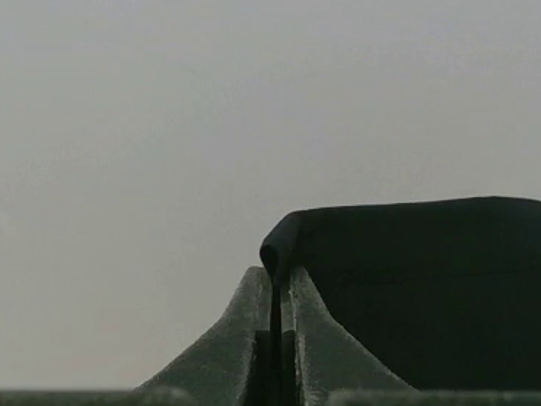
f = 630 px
Which object lies further away from the lens, the spot at pixel <35, 41> or the spot at pixel <73, 368>?
Answer:
the spot at pixel <73, 368>
For this image, determine the depth of the spot at pixel <223, 336>. No need to be exact. Say it as you would aloud.
Answer:
ten centimetres
From this vantage point, how far off is the spot at pixel <174, 10>? No need to be exact. Say it as you would aloud.
Answer:
thirty-one centimetres
What's the distance between the spot at pixel <238, 273> and the spot at pixel <174, 10>? No need to be exact. Say it as you would aloud.
Answer:
fifteen centimetres
